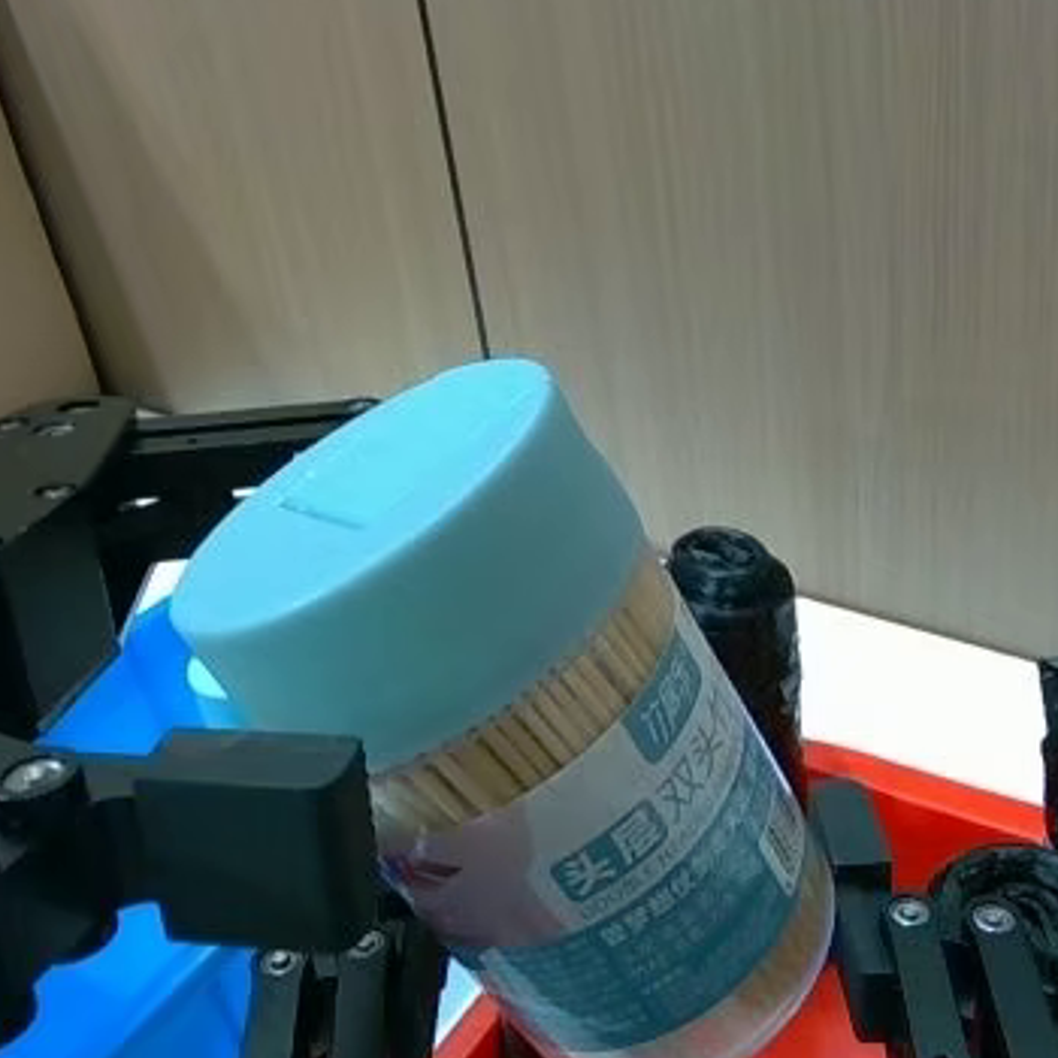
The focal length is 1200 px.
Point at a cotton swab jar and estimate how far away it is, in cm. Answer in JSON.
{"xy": [442, 590], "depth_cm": 10.4}
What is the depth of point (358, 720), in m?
0.107
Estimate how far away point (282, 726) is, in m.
0.110
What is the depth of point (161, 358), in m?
0.844
